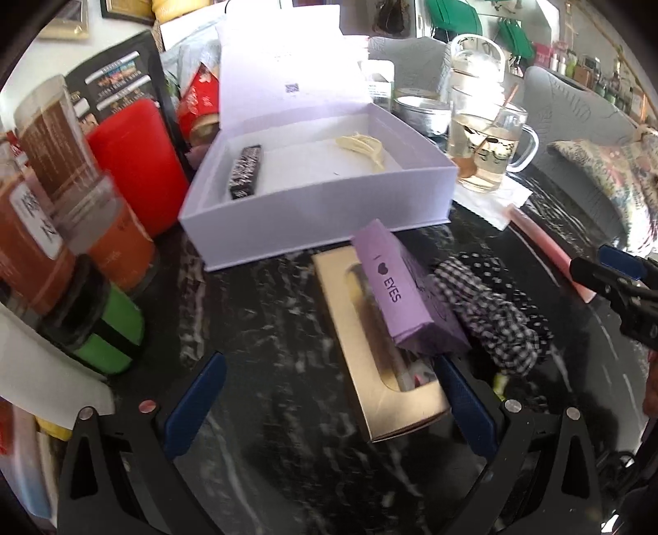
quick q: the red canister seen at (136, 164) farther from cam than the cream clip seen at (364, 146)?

No

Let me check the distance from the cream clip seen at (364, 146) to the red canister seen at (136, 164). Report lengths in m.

0.263m

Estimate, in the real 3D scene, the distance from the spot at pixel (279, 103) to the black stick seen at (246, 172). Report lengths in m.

0.134m

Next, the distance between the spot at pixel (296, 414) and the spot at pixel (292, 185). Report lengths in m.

0.226m

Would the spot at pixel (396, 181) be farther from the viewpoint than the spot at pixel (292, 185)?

No

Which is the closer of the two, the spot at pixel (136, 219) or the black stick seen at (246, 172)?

The spot at pixel (136, 219)

